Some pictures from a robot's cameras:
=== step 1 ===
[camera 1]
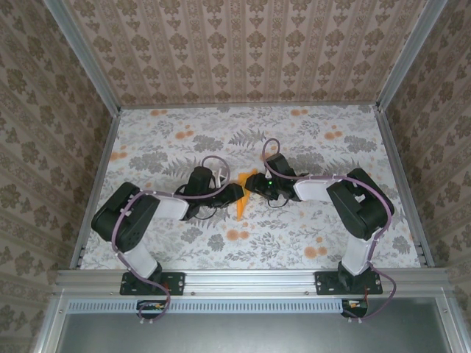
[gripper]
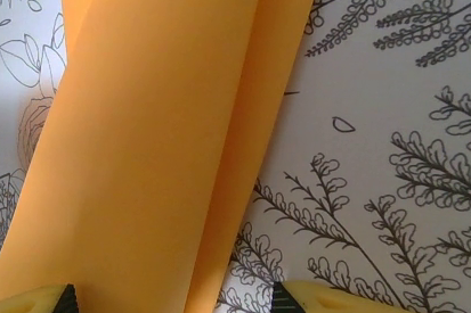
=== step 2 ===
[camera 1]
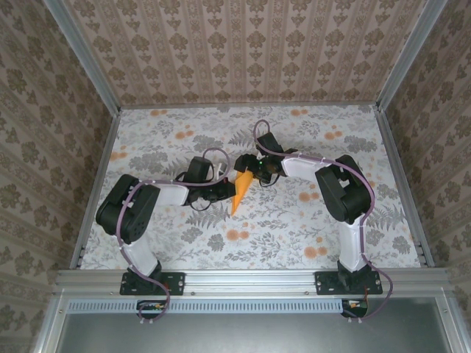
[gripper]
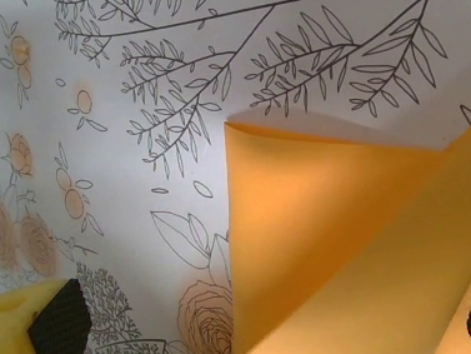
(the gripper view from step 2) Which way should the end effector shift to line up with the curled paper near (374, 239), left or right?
right
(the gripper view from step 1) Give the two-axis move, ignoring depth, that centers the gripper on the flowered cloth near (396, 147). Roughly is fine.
right: 0.04 meters, then up: 0.04 meters
